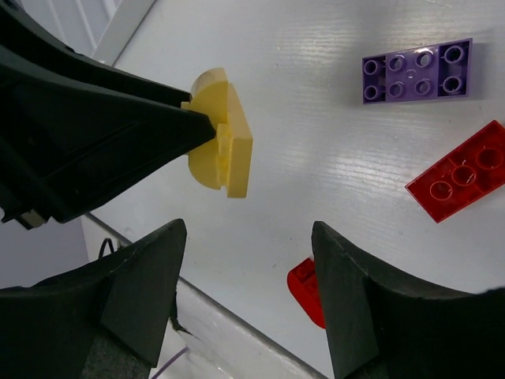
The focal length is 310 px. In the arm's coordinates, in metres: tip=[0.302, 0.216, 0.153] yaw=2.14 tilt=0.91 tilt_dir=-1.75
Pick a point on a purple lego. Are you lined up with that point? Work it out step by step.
Purple lego: at (434, 71)
Where the gripper would land if lowered straight down: (372, 173)
Error right in the picture ~ 0.039 m
Error up in the picture ~ 0.074 m
Picture right, in the arm's axes = (cos(yaw), sin(yaw)) = (cos(2.14), sin(2.14)) = (-0.539, 0.842)
Picture up, in the arm's axes = (-sin(yaw), cos(yaw)) = (-0.842, -0.539)
Move = error right * picture right + error up * picture up = 0.039 * (-0.539, 0.842) + 0.074 * (-0.842, -0.539) = (-0.083, -0.007) m
New position = tip + move = (0.302, 0.216) + (-0.083, -0.007) = (0.219, 0.209) m
Length of the move = sqrt((-0.083)**2 + (-0.007)**2) = 0.083 m
Lined up (within 0.02 m)? 0.083 >= 0.02, so no
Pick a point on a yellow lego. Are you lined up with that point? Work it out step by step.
Yellow lego: at (218, 163)
Where the gripper would land if lowered straight down: (372, 173)
Error right in the picture ~ -0.027 m
Error up in the picture ~ 0.025 m
Picture right, in the arm's axes = (cos(yaw), sin(yaw)) = (cos(2.14), sin(2.14)) = (-0.539, 0.842)
Picture up, in the arm's axes = (-sin(yaw), cos(yaw)) = (-0.842, -0.539)
Move = error right * picture right + error up * picture up = -0.027 * (-0.539, 0.842) + 0.025 * (-0.842, -0.539) = (-0.006, -0.036) m
New position = tip + move = (0.302, 0.216) + (-0.006, -0.036) = (0.296, 0.180) m
Length of the move = sqrt((-0.006)**2 + (-0.036)**2) = 0.036 m
Lined up (within 0.02 m)? 0.036 >= 0.02, so no
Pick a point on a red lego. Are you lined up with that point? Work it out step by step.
Red lego: at (470, 171)
Where the gripper would land if lowered straight down: (372, 173)
Error right in the picture ~ 0.067 m
Error up in the picture ~ 0.016 m
Picture right, in the arm's axes = (cos(yaw), sin(yaw)) = (cos(2.14), sin(2.14)) = (-0.539, 0.842)
Picture up, in the arm's axes = (-sin(yaw), cos(yaw)) = (-0.842, -0.539)
Move = error right * picture right + error up * picture up = 0.067 * (-0.539, 0.842) + 0.016 * (-0.842, -0.539) = (-0.050, 0.048) m
New position = tip + move = (0.302, 0.216) + (-0.050, 0.048) = (0.252, 0.264) m
Length of the move = sqrt((-0.050)**2 + 0.048**2) = 0.069 m
Lined up (within 0.02 m)? 0.069 >= 0.02, so no
